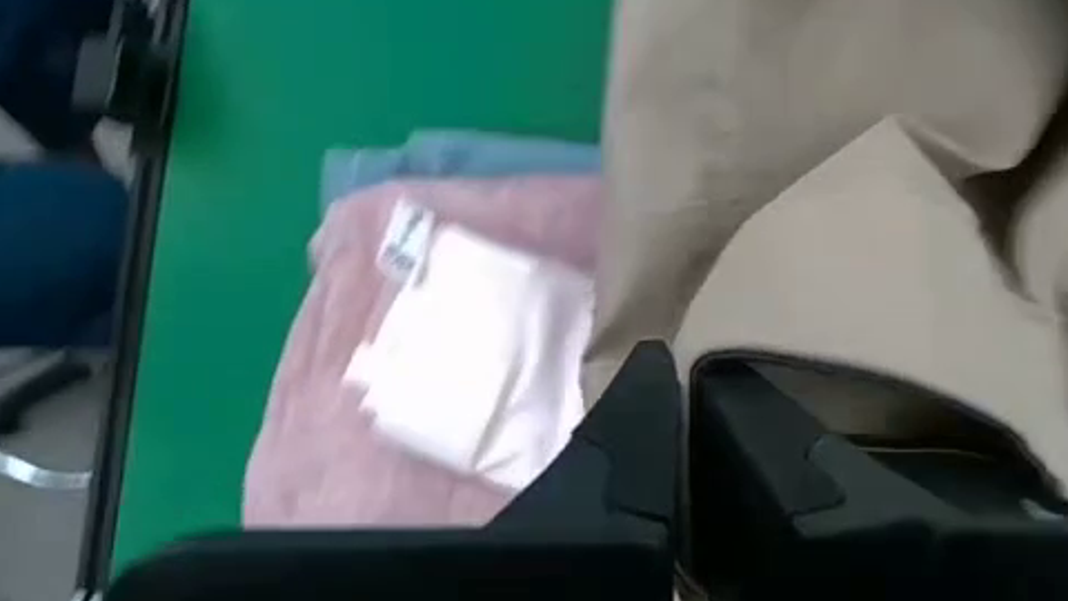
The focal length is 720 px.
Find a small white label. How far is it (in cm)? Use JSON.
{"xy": [410, 252], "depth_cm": 40.2}
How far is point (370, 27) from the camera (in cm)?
49.0
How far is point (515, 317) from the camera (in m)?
0.384
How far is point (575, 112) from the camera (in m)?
0.467
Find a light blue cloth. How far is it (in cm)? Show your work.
Location: (446, 152)
Opposite edges: (322, 175), (574, 142)
Apparent span = √((574 − 322)² + (175 − 142)²) = 254 px
True span ≈ 16.8 cm
Depth = focal length × true span / apparent span = 720 × 16.8 / 254 = 47.6 cm
